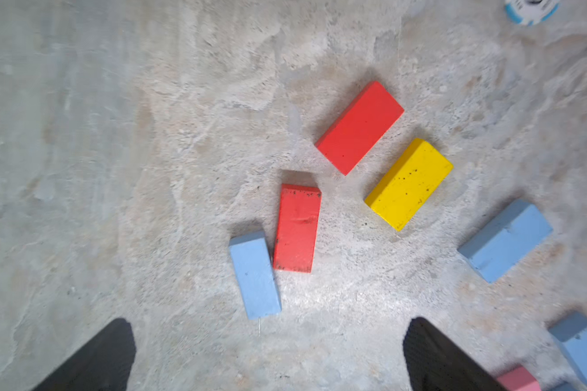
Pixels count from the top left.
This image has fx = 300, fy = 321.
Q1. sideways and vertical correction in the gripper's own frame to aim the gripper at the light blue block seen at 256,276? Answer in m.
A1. left: 0.010 metres, down: 0.086 metres

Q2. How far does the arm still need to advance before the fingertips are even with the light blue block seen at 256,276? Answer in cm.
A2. 9.9 centimetres

